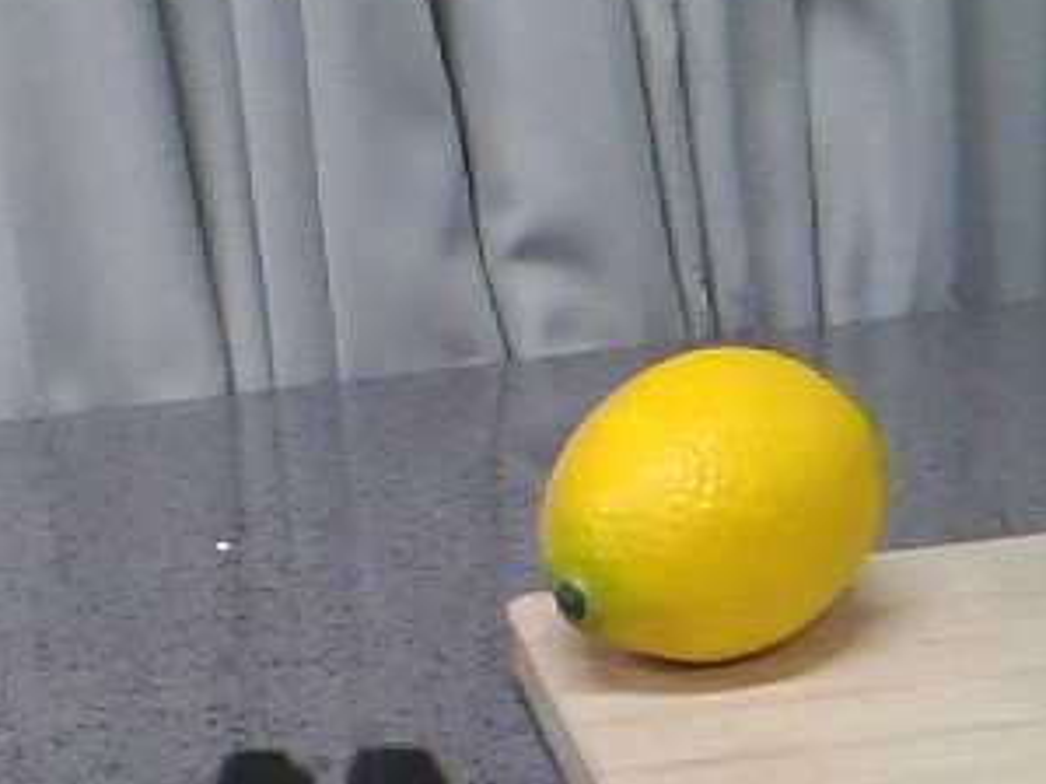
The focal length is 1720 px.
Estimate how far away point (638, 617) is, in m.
0.37
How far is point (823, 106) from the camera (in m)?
0.77
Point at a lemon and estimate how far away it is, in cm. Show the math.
Pixel: (715, 505)
Opposite edges: (543, 504), (886, 504)
Apparent size = 886 - 543 = 343 px
Real size: about 7.6 cm
Depth = focal length * real size / apparent size = 1720 * 7.6 / 343 = 38.1 cm
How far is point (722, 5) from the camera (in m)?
0.73
